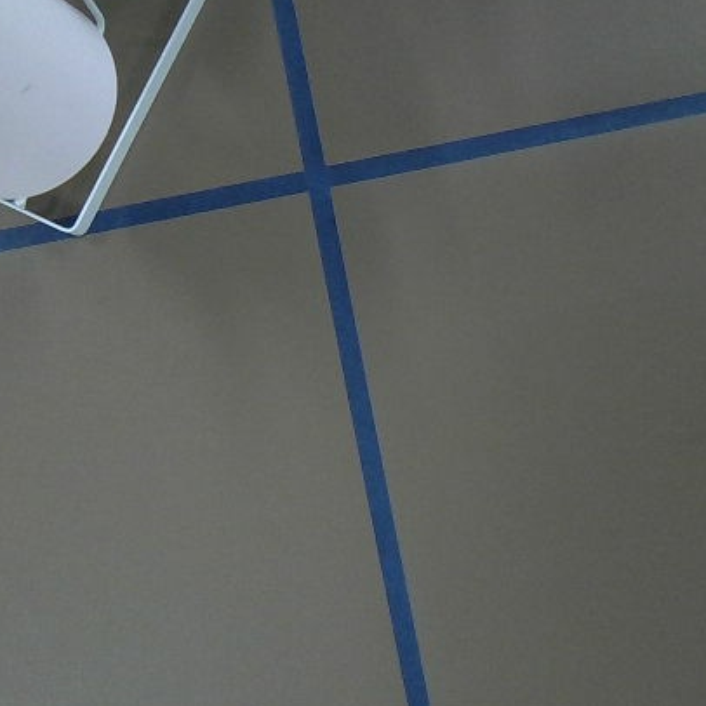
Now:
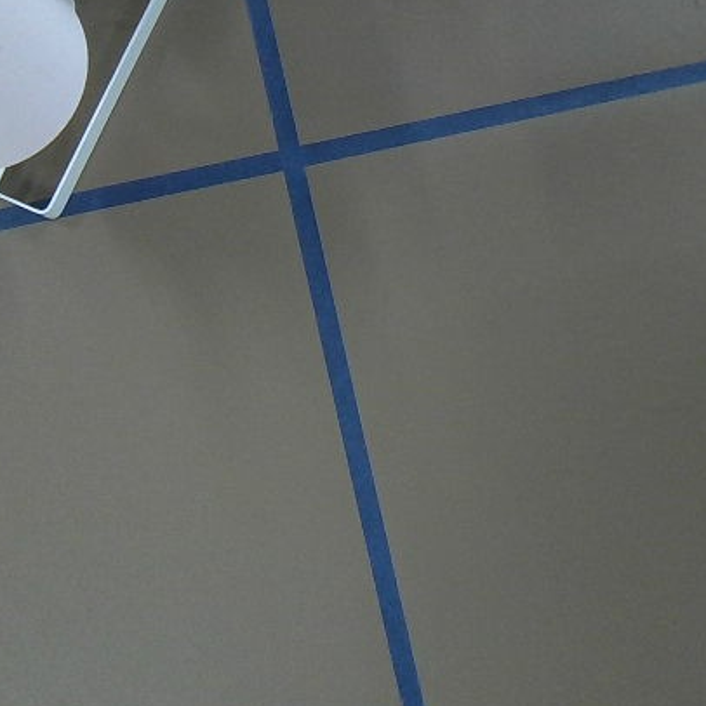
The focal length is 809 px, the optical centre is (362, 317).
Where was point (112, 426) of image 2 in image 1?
[134, 443]
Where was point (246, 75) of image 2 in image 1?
[273, 94]
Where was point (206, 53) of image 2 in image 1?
[233, 71]
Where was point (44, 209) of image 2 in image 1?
[70, 227]
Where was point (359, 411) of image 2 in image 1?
[379, 433]
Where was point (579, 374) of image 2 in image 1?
[602, 402]
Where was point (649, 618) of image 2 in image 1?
[664, 646]
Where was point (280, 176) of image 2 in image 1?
[305, 197]
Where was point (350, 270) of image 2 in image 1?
[373, 292]
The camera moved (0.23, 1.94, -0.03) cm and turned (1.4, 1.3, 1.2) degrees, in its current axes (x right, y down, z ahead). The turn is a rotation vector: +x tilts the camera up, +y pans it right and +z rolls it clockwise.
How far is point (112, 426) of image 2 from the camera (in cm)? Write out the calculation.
Same point in image 1: (134, 443)
Lens distortion: small
Corrected for the turn = (134, 443) rotated by (-1.4, -1.3, -1.2) degrees = (116, 469)
Parallax in y = 469 − 426 = 43 px
Pixels from centre = 469 − 317 = 152 px
Depth = (focal length × move down − pixels from centre × move ahead) ÷ parallax = (809 × 1.94 − 152 × (-0.03)) ÷ 43 = (1569.46 − (-4.56)) ÷ 43 = 1574.02 ÷ 43 = 36.6 cm
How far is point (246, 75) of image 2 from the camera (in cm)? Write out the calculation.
Same point in image 1: (273, 94)
Lens distortion: small
Corrected for the turn = (273, 94) rotated by (-1.4, -1.3, -1.2) degrees = (251, 117)
Parallax in y = 117 − 75 = 42 px
Pixels from centre = 117 − 317 = -200 px
Depth = (focal length × move down − pixels from centre × move ahead) ÷ parallax = (809 × 1.94 − (-200) × (-0.03)) ÷ 42 = (1569.46 − 6) ÷ 42 = 1563.46 ÷ 42 = 37.2 cm
